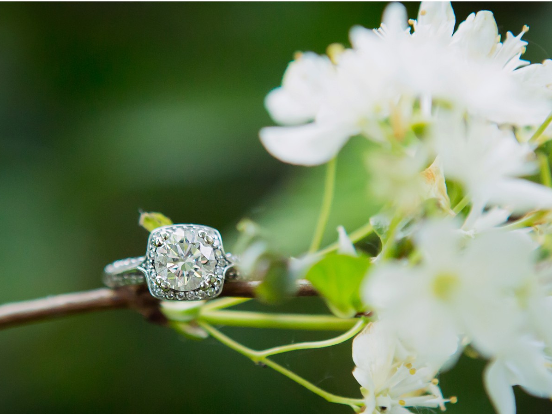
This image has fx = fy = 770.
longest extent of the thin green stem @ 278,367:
0.9 inches
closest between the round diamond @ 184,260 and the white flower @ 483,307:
the white flower
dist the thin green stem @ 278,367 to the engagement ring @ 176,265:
0.8 inches
